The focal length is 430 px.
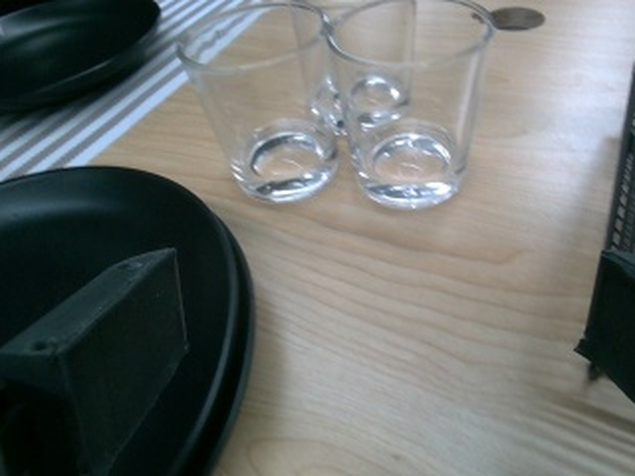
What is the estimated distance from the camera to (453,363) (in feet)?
0.56

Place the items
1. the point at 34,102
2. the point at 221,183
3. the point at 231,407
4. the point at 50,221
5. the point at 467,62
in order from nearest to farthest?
the point at 231,407 < the point at 467,62 < the point at 50,221 < the point at 221,183 < the point at 34,102

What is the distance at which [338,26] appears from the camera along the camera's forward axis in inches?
7.98

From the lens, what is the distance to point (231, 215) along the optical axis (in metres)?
0.25

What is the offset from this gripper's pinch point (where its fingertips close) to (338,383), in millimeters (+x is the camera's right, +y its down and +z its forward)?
(-8, 53, 63)

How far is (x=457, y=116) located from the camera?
189 mm

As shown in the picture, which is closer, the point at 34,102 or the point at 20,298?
the point at 20,298

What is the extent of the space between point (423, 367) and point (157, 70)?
13.64 inches

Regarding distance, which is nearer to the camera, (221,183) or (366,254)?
(366,254)

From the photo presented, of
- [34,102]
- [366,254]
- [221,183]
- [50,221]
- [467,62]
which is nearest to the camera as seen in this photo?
[467,62]

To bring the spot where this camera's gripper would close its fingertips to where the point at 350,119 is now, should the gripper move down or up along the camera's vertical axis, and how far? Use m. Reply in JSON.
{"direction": "up", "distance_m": 0.063}

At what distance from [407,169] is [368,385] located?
10.3 cm

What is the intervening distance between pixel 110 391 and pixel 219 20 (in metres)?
0.21

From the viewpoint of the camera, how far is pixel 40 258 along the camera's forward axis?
228 mm

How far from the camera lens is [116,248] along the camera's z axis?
8.83 inches

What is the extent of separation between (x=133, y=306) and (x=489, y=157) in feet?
0.75

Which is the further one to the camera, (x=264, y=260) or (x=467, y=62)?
(x=264, y=260)

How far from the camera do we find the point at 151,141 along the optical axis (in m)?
0.31

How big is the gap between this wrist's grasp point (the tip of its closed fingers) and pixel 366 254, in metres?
0.10

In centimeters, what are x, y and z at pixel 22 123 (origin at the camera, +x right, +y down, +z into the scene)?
(-23.4, -9.1, 35.8)

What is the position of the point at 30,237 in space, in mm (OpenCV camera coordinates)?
(-149, -1, 234)

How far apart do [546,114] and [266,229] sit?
0.19m

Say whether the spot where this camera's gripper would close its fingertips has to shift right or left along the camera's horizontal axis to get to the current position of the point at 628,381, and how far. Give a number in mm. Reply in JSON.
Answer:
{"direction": "right", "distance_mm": 39}

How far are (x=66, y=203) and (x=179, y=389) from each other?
13.9 centimetres

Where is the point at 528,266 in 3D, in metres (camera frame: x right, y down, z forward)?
(0.099, 0.013, 0.194)

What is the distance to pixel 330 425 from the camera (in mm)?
164

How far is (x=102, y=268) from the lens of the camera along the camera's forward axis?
220mm
